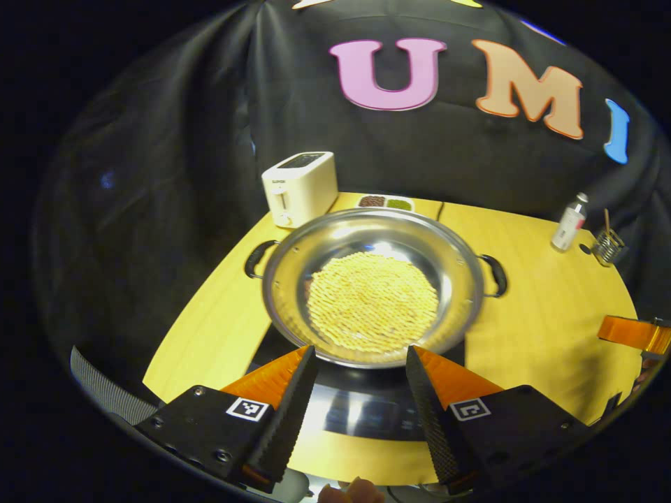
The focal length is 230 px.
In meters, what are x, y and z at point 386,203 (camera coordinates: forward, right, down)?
(0.582, 0.135, -0.148)

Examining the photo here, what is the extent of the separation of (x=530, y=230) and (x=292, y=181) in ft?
2.097

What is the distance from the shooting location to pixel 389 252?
0.360 meters

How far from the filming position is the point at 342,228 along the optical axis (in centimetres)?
36.2

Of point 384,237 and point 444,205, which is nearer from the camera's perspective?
point 384,237

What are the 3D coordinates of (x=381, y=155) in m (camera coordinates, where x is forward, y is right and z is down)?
(0.580, 0.125, -0.316)

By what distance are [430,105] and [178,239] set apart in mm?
784

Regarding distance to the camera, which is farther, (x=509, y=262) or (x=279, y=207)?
(x=279, y=207)

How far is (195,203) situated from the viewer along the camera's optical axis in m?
0.558

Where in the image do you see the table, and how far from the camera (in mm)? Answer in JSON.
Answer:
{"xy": [544, 314], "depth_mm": 254}

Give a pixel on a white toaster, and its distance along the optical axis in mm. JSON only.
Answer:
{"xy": [300, 187], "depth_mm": 460}

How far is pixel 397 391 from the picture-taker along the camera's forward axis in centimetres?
21.5

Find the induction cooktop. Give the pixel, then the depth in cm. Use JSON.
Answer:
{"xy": [362, 412], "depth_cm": 19.9}

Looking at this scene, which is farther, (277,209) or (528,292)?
(277,209)

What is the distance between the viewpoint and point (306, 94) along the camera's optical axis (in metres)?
0.487

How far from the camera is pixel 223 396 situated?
68 millimetres

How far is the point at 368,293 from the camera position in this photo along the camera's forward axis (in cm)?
31.2

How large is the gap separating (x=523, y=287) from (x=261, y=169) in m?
0.816

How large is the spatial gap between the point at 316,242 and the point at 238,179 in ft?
1.659

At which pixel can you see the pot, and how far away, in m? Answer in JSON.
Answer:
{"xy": [372, 283], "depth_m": 0.324}

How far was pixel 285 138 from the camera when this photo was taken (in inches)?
24.42
